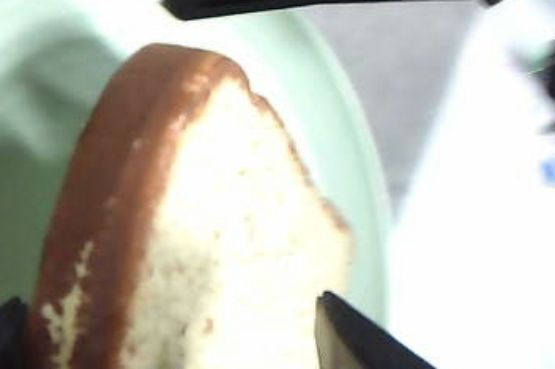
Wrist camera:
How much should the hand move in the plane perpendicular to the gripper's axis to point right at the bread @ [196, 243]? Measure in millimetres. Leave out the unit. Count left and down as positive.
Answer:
(-3, -14)
